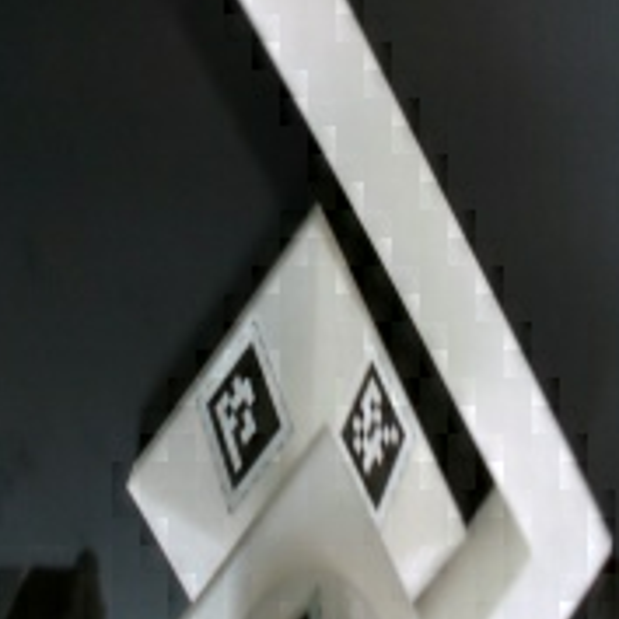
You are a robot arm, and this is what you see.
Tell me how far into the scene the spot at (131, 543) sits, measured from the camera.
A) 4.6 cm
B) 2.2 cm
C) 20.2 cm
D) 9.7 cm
C) 20.2 cm
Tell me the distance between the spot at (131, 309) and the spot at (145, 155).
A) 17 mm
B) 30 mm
B) 30 mm
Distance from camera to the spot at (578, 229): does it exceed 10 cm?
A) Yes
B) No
A) Yes
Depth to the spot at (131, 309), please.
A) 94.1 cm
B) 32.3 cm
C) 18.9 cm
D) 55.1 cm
C) 18.9 cm
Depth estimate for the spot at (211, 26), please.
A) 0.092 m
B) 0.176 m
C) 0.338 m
B) 0.176 m
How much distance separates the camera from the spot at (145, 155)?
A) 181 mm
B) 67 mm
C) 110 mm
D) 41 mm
A) 181 mm
